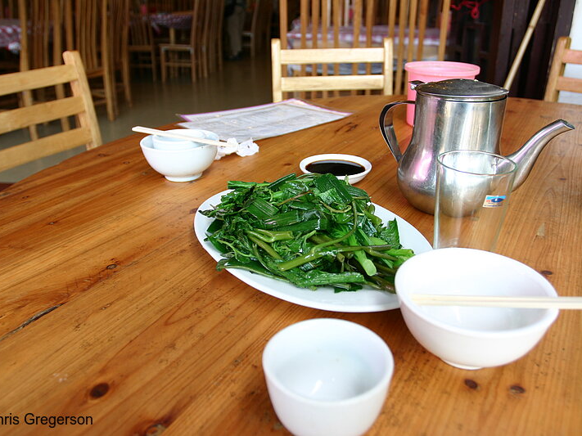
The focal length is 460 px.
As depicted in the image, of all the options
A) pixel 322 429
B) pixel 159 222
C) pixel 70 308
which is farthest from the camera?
pixel 159 222

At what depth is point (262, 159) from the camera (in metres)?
1.12

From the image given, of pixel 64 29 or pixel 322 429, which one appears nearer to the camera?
pixel 322 429

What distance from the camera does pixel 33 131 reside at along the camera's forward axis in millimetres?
3524

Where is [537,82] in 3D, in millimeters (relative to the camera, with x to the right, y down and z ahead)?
(1646, -908, 3086)

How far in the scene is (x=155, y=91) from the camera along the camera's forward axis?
567cm

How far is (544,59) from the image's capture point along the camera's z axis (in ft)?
10.1

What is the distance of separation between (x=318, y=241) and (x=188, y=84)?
5.92 metres

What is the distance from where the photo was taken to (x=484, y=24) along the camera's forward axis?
3359 mm

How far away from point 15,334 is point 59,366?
0.10m

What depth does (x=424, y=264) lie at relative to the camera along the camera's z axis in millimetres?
537

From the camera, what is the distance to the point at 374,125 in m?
1.36

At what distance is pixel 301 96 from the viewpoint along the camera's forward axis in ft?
8.68

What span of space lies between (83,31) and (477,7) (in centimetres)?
313

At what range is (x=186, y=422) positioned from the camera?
0.44m

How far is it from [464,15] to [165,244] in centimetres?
359

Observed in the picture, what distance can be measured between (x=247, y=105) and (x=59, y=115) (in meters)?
3.74

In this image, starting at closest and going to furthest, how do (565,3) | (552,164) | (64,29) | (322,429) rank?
(322,429) < (552,164) < (565,3) < (64,29)

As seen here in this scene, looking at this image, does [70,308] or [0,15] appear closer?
[70,308]

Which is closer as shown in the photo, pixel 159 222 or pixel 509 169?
pixel 509 169

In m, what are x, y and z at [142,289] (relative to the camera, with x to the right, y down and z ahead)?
(-0.21, 0.10, 0.64)

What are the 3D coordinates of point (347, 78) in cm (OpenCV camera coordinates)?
(22, -56, 184)

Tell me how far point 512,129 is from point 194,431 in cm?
126
